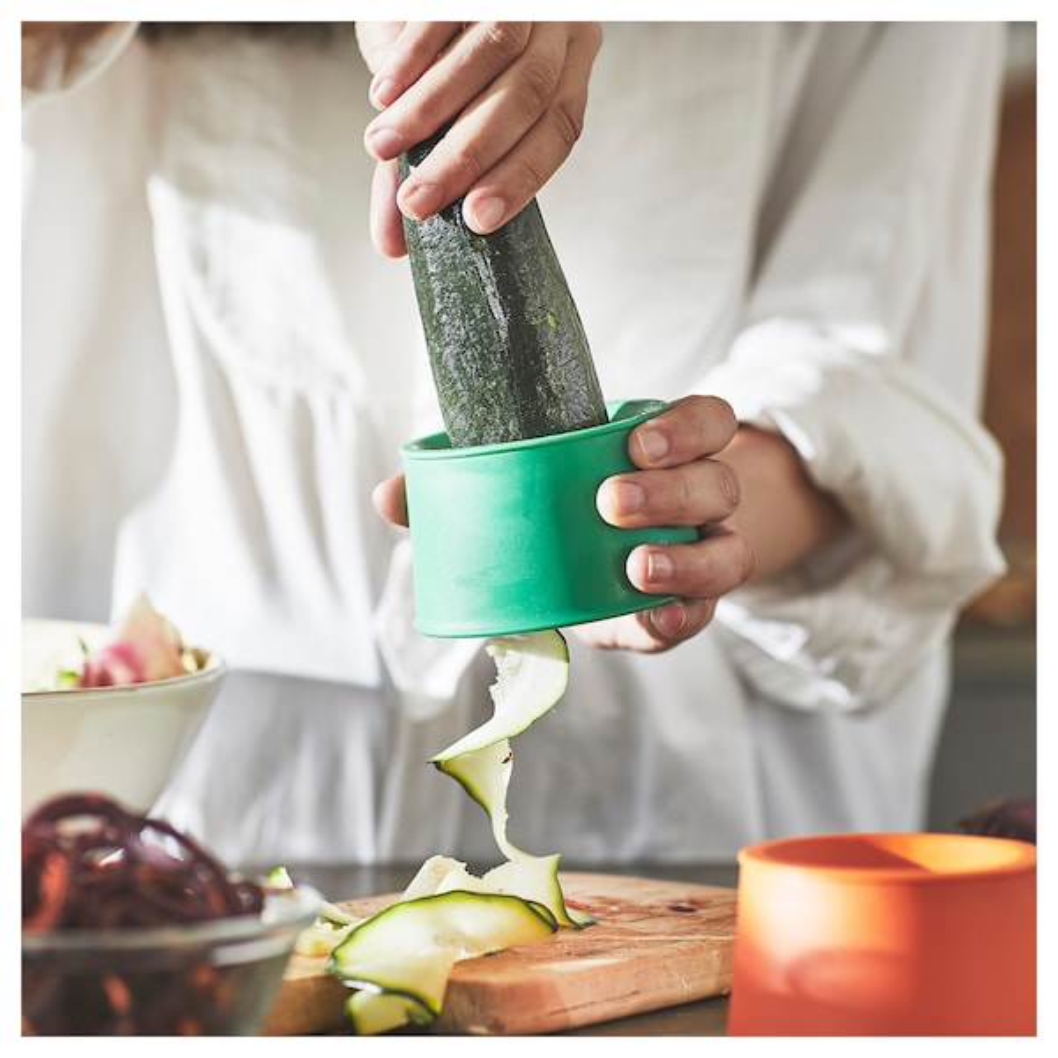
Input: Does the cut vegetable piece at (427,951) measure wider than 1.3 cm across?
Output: Yes.
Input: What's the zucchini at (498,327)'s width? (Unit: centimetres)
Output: 4 cm.
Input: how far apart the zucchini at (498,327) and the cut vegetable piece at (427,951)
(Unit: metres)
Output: 0.16 m.
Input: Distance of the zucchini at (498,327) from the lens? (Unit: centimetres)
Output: 60 cm.
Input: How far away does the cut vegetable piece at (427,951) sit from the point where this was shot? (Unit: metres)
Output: 0.58 m.
